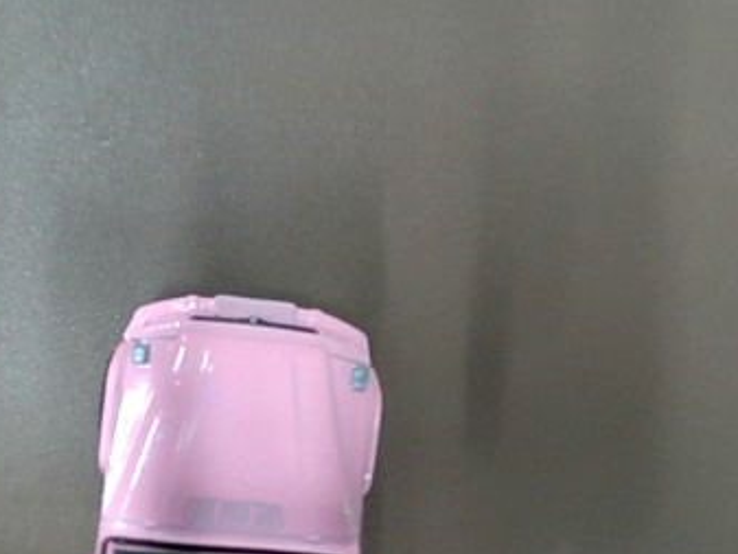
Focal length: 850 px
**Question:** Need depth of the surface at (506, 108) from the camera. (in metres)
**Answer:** Roughly 0.182 metres from the viewpoint.

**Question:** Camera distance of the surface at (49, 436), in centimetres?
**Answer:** Looks like 16.7 centimetres.

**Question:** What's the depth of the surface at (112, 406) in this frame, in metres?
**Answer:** Somewhere near 0.145 metres.

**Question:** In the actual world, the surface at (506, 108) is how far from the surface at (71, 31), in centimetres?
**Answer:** About 8.9 centimetres.

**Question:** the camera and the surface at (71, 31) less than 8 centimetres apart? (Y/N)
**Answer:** N

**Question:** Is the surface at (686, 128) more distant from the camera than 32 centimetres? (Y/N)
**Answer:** N

